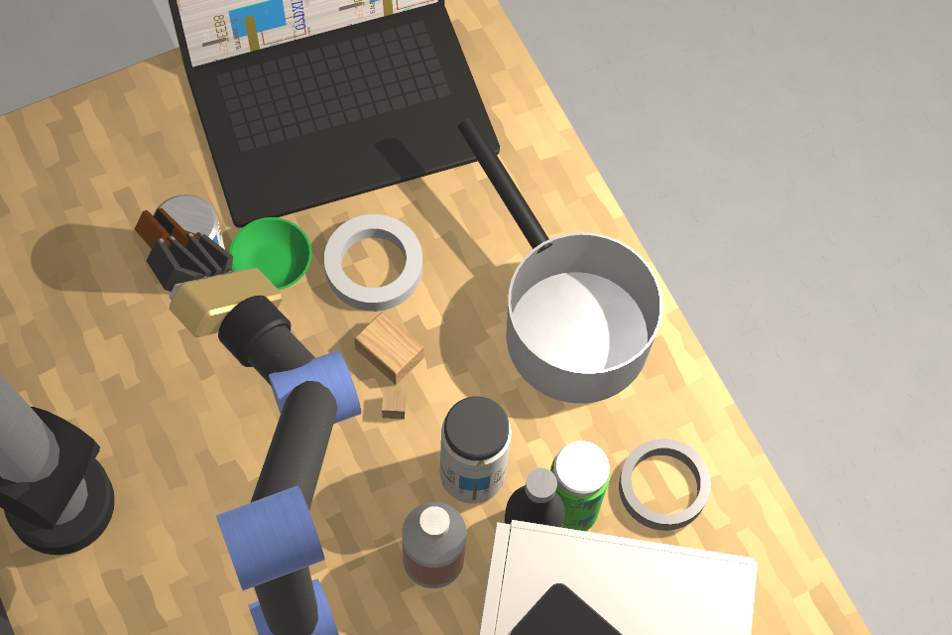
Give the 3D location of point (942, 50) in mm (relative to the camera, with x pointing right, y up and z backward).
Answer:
(866, 496, -3137)

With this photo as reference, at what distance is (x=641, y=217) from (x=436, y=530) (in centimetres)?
137.8

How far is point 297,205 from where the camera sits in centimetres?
197.8

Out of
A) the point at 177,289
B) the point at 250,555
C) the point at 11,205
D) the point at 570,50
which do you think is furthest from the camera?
the point at 570,50

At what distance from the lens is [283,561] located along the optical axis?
52.22 inches

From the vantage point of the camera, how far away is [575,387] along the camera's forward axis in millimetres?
1855

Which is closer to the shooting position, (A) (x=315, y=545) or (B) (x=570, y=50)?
(A) (x=315, y=545)

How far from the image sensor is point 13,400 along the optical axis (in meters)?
1.587

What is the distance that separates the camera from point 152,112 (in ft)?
6.681

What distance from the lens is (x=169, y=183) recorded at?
1.998 metres

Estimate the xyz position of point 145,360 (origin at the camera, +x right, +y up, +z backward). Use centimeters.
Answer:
(-37.3, -4.9, -190.5)

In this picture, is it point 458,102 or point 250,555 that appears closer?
point 250,555

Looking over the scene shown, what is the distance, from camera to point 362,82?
204.8 centimetres

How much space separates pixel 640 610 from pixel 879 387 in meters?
1.380

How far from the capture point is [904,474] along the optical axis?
9.167 ft

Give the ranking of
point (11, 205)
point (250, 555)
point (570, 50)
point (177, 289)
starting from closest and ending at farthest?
point (250, 555), point (177, 289), point (11, 205), point (570, 50)

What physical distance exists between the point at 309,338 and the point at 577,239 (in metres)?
0.324

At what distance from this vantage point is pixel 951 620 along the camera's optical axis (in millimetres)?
2696

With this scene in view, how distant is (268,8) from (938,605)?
1.468m

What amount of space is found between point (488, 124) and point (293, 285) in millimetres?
309

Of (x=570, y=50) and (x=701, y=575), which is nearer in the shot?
(x=701, y=575)

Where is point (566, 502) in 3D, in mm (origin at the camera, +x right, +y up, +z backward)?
(93, -190, -1737)

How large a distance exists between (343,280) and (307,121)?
0.724 ft
